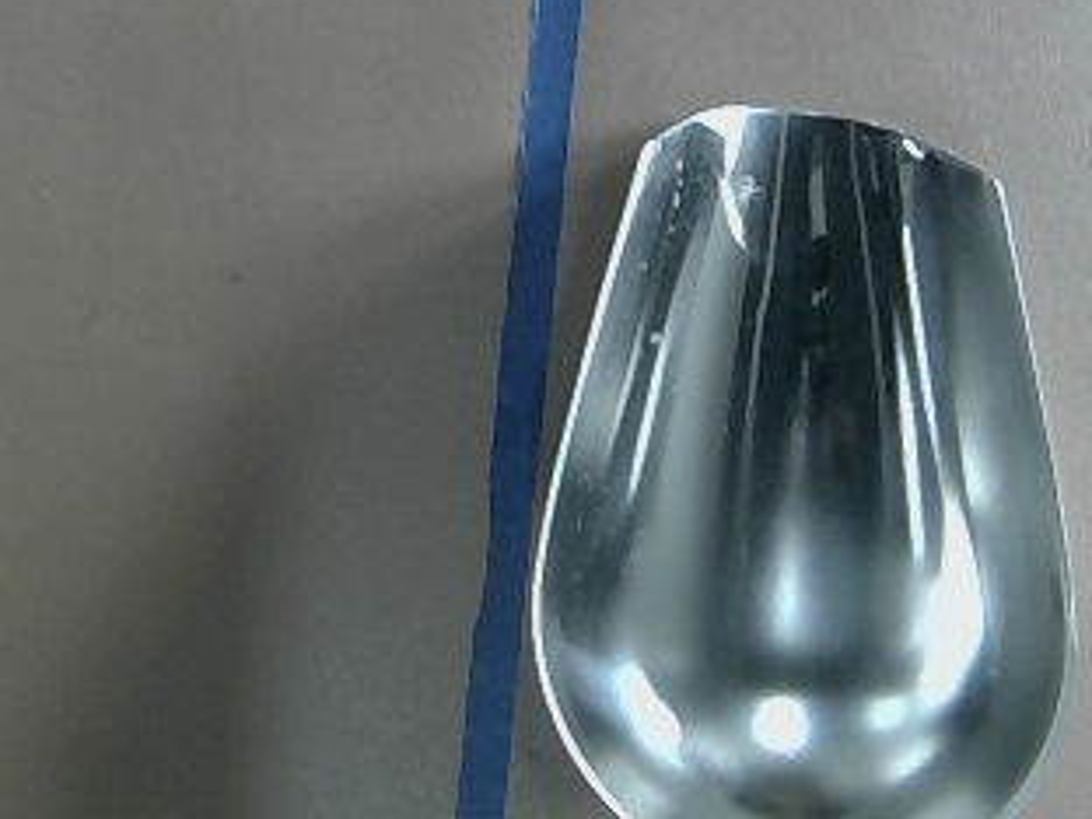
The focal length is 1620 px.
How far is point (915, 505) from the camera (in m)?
0.31
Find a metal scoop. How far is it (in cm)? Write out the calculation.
Position in the image: (799, 596)
Edges: (537, 575), (1065, 575)
Size in the image = 1065 − 537 = 528 px
Physical size ≈ 9.6 cm
Distance from the camera = focal length × physical size ÷ size in the image = 1620 × 9.6 ÷ 528 = 29.5 cm
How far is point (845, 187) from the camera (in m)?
0.32
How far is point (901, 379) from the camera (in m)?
0.31
